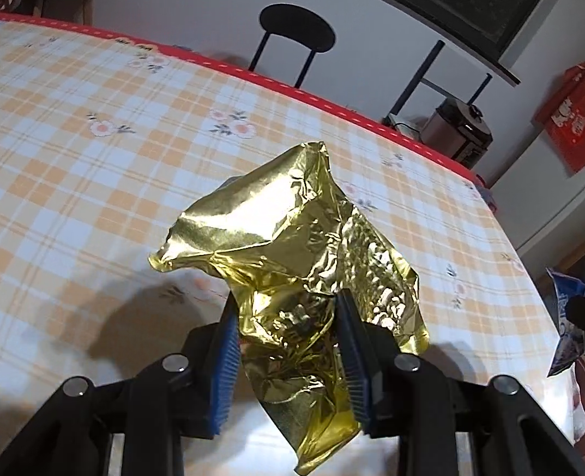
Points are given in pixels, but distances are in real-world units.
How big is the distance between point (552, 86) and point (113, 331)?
2081 millimetres

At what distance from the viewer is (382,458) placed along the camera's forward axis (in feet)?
0.753

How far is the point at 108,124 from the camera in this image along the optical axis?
32.5cm

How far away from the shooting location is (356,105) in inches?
56.58

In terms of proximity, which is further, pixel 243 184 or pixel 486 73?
pixel 486 73

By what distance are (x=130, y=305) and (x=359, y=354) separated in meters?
0.204

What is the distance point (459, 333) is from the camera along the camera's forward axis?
0.348m

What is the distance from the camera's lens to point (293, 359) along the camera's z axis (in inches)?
4.51

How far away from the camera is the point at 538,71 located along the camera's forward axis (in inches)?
48.17

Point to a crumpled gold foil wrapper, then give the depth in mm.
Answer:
(289, 250), 128 mm

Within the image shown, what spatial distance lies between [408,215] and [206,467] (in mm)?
386

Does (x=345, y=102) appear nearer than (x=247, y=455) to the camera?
No

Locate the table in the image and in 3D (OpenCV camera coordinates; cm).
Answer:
(17, 151), at (-28.6, -8.4, 25.2)

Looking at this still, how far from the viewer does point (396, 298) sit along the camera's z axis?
0.455 feet

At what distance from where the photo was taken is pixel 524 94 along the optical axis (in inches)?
52.85

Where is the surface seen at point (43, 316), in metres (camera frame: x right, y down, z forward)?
(-0.183, 0.061, 0.193)

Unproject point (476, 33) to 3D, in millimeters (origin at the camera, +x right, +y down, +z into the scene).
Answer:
(902, -976, 1226)

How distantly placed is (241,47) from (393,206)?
105.6 centimetres

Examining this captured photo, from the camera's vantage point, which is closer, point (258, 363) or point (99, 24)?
point (258, 363)
